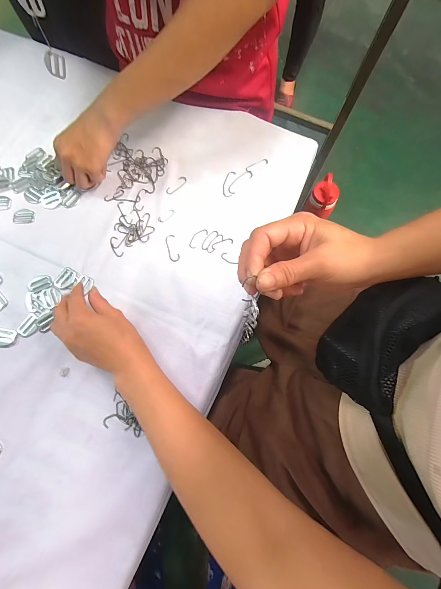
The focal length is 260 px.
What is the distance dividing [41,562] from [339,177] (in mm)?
1543

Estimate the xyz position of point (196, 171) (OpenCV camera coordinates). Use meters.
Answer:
(-0.040, -0.206, 0.430)

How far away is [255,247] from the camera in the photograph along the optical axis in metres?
0.197

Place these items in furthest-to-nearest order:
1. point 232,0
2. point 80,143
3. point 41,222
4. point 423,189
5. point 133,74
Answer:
point 423,189
point 41,222
point 80,143
point 133,74
point 232,0

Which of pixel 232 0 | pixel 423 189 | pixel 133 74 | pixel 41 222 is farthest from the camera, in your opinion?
pixel 423 189

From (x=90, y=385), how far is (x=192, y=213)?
0.960 ft

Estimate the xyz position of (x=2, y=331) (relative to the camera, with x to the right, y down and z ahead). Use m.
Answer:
(-0.308, 0.052, 0.360)

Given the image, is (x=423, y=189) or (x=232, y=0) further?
(x=423, y=189)

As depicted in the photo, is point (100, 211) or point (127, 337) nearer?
point (127, 337)

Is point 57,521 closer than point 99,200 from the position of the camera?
Yes

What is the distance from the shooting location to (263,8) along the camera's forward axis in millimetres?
286

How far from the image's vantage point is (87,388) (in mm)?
341

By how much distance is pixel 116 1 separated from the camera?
14.20 inches

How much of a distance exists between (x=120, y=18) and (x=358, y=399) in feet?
2.004

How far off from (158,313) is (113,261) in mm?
109

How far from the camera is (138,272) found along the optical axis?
38.2 centimetres

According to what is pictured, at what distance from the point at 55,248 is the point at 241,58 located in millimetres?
409

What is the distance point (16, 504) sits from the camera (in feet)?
1.000

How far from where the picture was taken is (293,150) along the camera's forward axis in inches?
17.45

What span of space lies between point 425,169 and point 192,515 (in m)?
1.940

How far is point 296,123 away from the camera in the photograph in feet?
3.469

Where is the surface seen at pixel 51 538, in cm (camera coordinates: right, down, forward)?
(-19.5, 28.1, 29.4)

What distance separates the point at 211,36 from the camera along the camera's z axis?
28.2 cm
